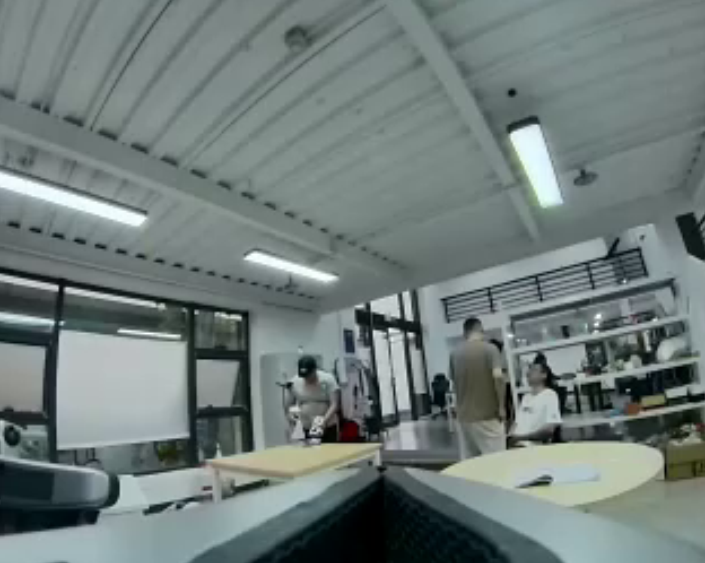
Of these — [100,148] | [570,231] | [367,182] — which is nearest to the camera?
[100,148]

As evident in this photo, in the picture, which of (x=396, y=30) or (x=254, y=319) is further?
(x=254, y=319)

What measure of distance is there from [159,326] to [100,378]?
3.115ft

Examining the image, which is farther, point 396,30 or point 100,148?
point 100,148

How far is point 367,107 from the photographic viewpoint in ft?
6.481

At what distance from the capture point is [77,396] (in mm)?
3150

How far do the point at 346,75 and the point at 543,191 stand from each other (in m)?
1.634

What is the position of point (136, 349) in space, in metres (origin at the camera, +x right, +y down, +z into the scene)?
(-2.635, 0.792, 3.783)

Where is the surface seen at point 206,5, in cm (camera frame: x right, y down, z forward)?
(-68.5, -125.0, 127.5)

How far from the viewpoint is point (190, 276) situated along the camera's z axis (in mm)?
4149

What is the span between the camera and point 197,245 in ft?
11.678

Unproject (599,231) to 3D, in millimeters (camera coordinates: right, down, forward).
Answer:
(2856, -615, 3345)

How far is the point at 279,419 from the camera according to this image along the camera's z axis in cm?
440.0

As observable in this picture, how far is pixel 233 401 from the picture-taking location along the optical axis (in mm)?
4569

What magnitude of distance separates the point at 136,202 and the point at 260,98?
61.61 inches

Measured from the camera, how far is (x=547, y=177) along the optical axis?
83.46 inches

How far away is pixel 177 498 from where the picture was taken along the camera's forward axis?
3.195 meters

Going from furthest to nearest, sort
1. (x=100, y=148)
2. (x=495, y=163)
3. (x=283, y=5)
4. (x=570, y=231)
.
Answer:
(x=570, y=231), (x=495, y=163), (x=100, y=148), (x=283, y=5)

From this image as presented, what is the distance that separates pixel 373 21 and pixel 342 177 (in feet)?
4.336

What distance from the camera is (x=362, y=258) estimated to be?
4.014m

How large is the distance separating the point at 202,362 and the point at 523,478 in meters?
4.208

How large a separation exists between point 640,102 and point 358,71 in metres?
1.995
